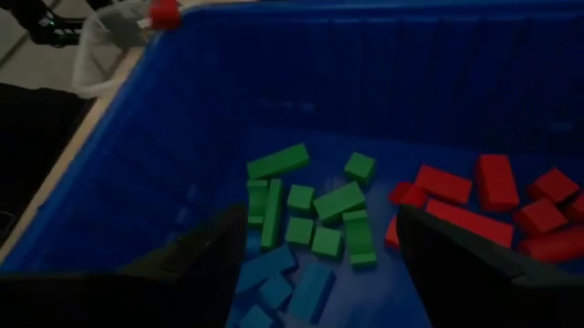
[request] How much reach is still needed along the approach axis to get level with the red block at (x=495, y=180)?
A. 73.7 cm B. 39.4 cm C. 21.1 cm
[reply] C.
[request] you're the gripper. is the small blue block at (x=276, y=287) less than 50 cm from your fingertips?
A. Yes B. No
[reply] A.
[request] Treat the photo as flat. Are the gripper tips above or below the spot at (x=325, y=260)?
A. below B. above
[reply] B.
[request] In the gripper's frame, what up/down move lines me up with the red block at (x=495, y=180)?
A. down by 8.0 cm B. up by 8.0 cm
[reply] A.
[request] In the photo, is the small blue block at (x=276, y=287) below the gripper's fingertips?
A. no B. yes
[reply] B.
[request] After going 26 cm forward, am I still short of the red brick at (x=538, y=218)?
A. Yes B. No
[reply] B.
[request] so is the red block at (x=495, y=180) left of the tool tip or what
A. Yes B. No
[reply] B.
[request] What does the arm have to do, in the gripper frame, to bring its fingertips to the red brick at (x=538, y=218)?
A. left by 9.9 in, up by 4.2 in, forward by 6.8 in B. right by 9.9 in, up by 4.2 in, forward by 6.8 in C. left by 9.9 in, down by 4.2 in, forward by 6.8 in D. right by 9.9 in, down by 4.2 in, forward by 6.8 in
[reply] D.
